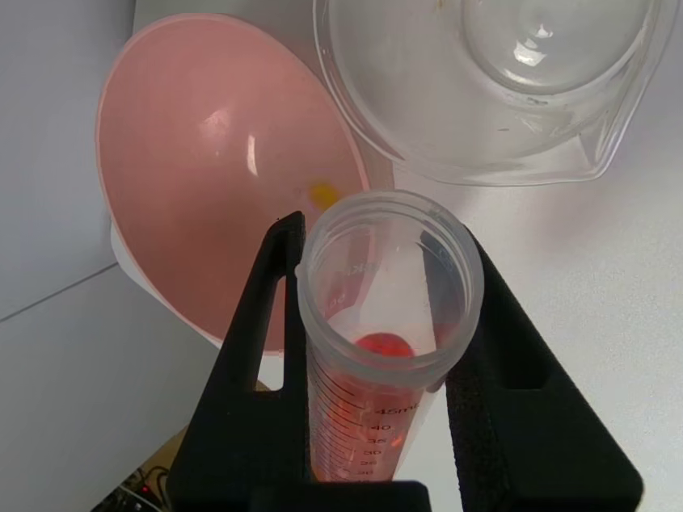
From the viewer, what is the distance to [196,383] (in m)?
0.748

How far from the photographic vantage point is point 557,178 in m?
0.226

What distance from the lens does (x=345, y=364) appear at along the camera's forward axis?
89 millimetres

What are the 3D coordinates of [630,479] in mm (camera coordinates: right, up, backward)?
(36, -28, -66)

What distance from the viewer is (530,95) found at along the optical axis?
0.216 metres

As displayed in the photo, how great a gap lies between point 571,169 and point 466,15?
0.255ft

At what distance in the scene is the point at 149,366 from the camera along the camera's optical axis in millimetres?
584

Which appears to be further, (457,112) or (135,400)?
(135,400)

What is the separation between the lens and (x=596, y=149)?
8.45 inches

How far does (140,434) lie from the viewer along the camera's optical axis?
67.0cm

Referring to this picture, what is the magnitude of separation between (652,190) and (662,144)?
0.061 feet

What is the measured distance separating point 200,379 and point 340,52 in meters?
0.611

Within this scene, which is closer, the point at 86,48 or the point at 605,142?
the point at 605,142

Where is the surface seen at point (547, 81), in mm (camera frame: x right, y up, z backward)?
(83, 70, -211)

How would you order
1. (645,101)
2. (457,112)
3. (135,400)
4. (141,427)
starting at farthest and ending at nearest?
(141,427), (135,400), (457,112), (645,101)

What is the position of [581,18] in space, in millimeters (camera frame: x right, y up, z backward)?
(91, 90, -197)

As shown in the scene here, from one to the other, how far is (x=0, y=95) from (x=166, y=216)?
10.3cm

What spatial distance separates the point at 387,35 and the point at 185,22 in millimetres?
91

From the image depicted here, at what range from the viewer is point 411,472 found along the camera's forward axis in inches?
13.51

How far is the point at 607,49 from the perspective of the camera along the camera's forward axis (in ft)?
0.649

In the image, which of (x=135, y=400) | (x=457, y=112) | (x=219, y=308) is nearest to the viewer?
(x=457, y=112)

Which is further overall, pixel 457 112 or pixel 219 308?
pixel 219 308

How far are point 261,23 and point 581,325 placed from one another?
0.709 ft
